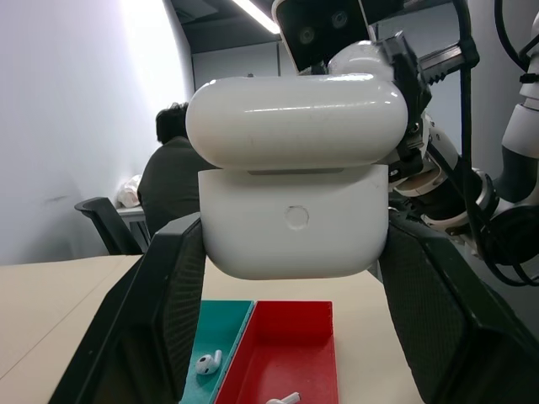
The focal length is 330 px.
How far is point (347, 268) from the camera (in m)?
0.086
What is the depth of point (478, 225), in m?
0.263
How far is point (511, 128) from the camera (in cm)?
29.7
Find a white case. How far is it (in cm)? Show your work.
Position in the image: (295, 180)
Edge pixels: (202, 226), (388, 220)
Apparent size = sqrt((388 - 202)**2 + (226 - 220)**2) = 186 px
True size ~ 4.9 cm
Depth = focal length * true size / apparent size = 330 * 4.9 / 186 = 8.7 cm
